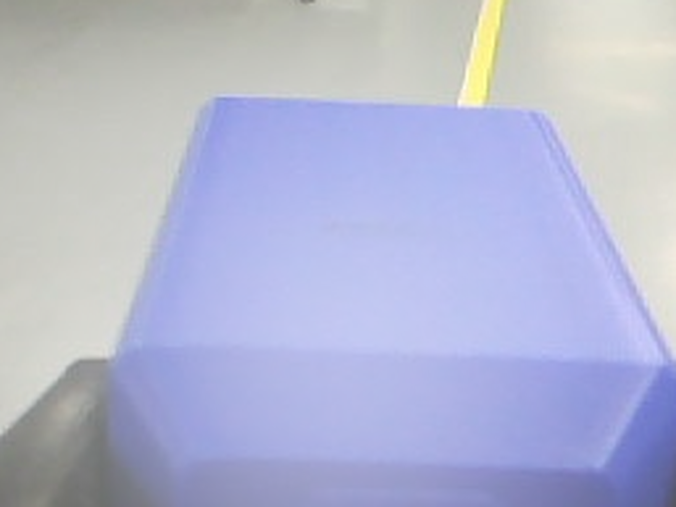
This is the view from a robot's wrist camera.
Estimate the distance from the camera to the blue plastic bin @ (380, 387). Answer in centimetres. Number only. 10.2
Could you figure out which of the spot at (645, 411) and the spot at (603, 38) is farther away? spot at (603, 38)
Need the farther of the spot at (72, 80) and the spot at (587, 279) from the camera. spot at (72, 80)
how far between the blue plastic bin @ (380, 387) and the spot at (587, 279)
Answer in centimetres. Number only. 2.4
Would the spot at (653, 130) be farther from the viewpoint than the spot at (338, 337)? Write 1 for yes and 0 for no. 1
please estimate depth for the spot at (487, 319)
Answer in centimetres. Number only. 10.9
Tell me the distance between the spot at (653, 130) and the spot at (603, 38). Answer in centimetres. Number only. 56.5
